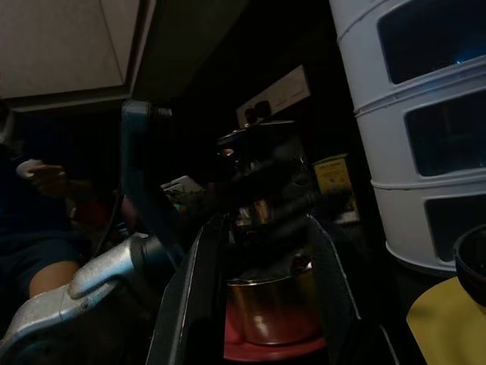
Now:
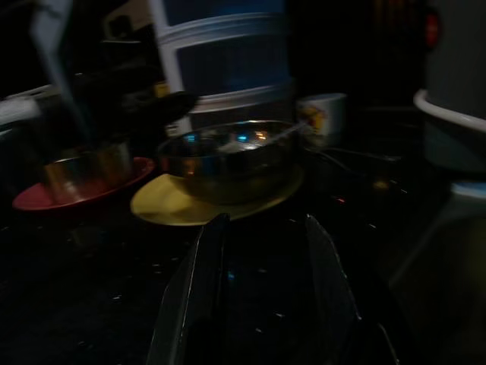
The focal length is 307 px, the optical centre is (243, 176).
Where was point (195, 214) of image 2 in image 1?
out of view
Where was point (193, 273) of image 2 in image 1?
on the gripper
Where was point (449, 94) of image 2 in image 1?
out of view
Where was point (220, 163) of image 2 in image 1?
out of view
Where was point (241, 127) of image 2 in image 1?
out of view
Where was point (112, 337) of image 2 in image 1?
out of view
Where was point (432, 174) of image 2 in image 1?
out of view
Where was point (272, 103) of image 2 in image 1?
out of view
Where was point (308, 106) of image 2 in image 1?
out of view
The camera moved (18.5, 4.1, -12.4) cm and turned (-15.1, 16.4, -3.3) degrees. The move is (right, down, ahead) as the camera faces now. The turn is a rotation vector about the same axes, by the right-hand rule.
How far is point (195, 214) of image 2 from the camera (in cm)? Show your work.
Match in image 1: out of view, so can't triangulate
Depth ~ 33.4 cm
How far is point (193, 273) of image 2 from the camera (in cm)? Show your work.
Match in image 1: it moves with the camera, so can't triangulate
Depth ~ 7.5 cm
